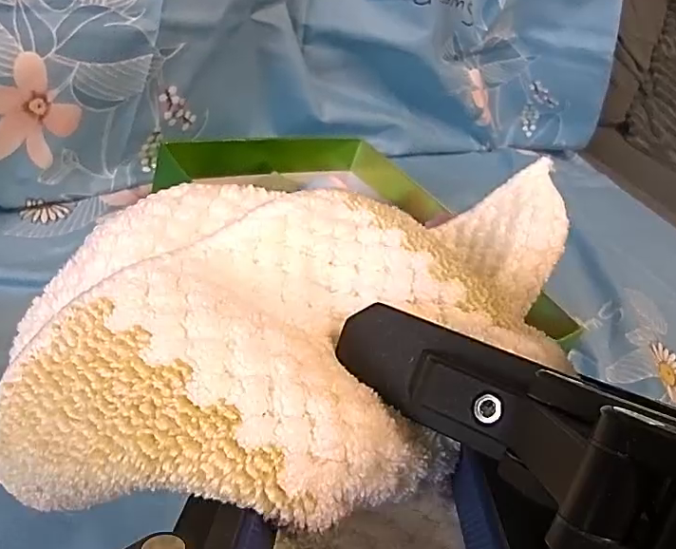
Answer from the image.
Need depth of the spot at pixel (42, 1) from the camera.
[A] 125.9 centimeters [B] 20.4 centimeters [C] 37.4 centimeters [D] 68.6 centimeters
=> C
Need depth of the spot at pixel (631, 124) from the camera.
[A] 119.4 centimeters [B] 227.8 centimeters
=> A
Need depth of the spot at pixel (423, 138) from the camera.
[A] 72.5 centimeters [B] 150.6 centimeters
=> A
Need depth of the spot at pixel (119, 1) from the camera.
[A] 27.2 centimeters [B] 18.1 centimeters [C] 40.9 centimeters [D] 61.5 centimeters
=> C
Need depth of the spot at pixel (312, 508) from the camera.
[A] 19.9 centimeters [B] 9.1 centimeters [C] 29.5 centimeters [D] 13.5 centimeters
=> B
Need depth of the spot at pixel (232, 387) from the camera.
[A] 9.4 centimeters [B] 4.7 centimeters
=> A
